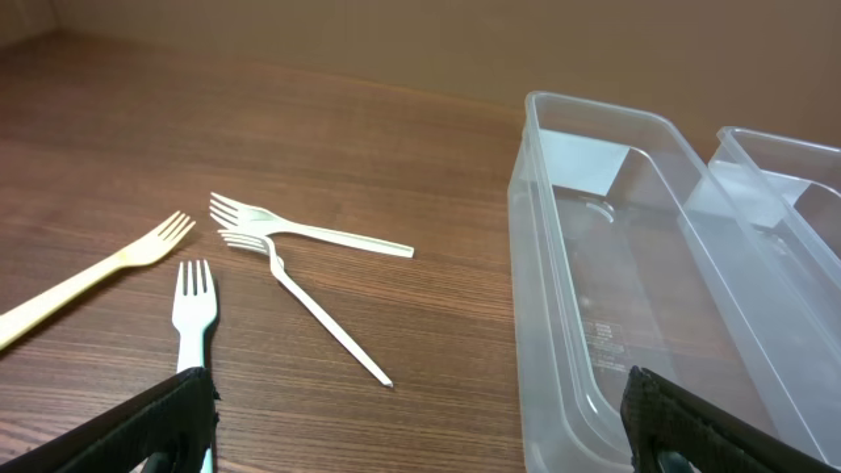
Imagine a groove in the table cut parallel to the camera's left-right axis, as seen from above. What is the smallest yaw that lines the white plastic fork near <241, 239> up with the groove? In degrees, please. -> 34 degrees
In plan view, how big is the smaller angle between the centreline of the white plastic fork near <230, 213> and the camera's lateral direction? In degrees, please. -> 13 degrees
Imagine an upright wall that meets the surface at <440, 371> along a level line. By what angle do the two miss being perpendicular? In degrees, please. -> 0 degrees
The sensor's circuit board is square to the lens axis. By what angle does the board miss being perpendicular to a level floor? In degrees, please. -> 41 degrees
